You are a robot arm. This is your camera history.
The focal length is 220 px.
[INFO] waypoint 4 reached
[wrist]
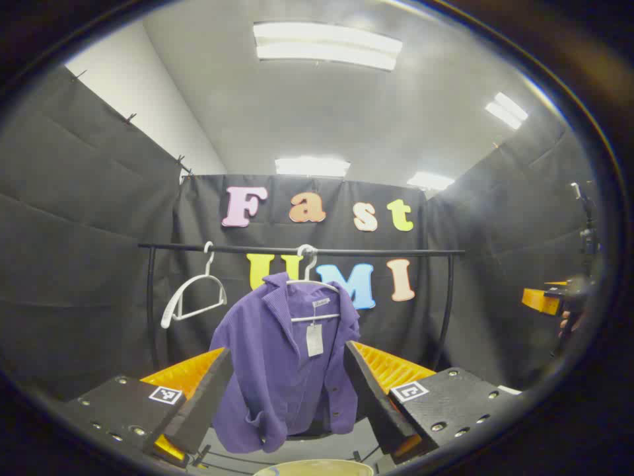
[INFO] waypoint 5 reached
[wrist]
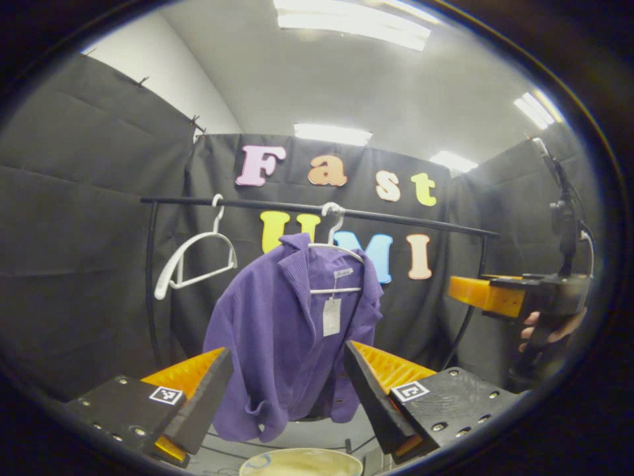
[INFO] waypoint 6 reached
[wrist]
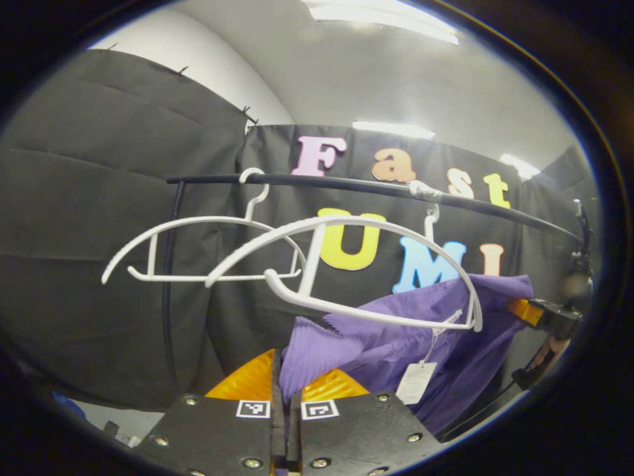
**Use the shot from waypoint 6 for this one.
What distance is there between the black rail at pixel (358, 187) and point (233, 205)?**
0.918 m.

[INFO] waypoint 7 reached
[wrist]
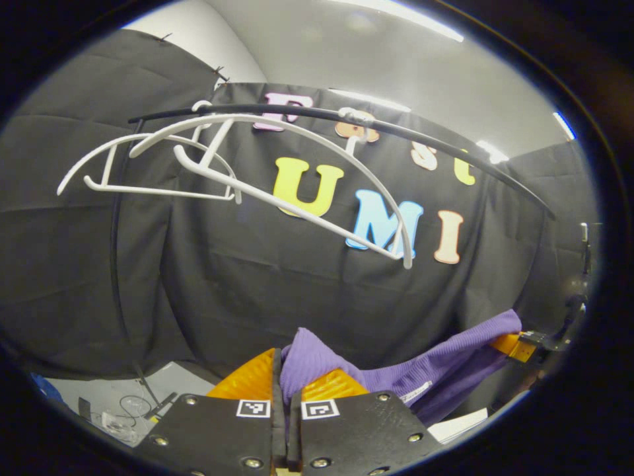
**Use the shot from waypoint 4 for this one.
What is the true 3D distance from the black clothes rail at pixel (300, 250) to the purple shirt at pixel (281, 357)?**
0.274 m.

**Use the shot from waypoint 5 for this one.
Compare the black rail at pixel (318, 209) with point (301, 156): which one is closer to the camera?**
The black rail at pixel (318, 209).

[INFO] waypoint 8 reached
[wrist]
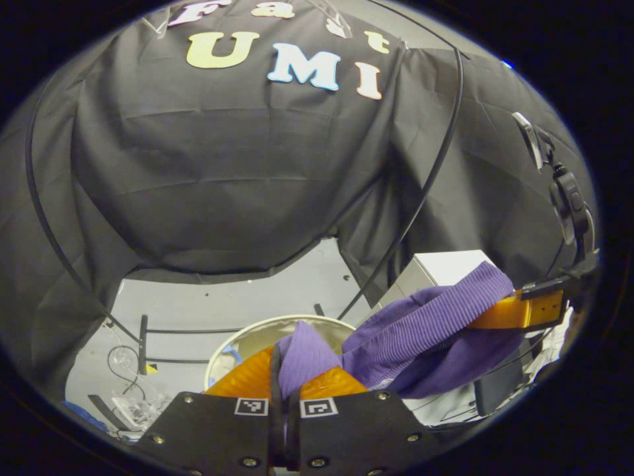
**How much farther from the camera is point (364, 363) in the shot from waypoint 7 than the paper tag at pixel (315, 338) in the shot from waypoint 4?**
0.437 m.

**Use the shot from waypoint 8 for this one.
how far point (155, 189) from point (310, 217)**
0.764 m.

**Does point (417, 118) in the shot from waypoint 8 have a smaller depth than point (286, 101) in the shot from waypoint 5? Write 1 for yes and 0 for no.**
1

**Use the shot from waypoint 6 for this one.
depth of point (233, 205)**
1.028 m.

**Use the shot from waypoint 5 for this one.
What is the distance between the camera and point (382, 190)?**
1.255 m.

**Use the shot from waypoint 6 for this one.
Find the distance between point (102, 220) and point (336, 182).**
0.779 m.

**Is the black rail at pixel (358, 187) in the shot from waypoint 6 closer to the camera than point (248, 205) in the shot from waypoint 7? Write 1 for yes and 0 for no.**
1

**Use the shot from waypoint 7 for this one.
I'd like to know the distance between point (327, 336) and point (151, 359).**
1.050 m.

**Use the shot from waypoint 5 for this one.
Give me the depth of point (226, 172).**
1.134 m.

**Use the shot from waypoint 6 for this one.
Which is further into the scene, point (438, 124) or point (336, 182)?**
Point (438, 124).

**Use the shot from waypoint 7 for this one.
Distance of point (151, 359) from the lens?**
0.744 m.

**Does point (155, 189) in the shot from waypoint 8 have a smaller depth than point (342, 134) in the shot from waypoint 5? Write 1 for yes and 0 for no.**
1

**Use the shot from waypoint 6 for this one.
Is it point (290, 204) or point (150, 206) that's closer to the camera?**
Point (150, 206).

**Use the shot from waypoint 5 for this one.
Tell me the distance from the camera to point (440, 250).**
1.053 m.

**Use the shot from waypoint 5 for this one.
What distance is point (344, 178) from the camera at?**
1.273 m.

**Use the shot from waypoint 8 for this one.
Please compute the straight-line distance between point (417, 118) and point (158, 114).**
1.203 m.

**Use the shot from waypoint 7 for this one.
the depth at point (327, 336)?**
0.863 m.

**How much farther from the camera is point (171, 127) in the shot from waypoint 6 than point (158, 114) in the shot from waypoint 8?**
0.193 m.

